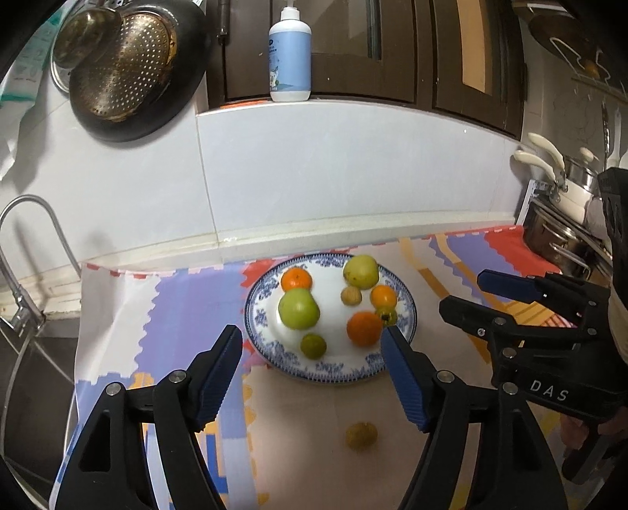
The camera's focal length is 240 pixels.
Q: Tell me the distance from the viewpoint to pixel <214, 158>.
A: approximately 28.5 centimeters
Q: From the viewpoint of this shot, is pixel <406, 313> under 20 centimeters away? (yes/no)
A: no
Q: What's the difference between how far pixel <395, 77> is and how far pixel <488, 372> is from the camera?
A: approximately 9.8 centimeters
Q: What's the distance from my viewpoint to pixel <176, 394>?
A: approximately 6.3 centimeters
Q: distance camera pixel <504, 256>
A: approximately 39.1 centimeters
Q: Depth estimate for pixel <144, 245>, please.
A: approximately 33.2 centimeters
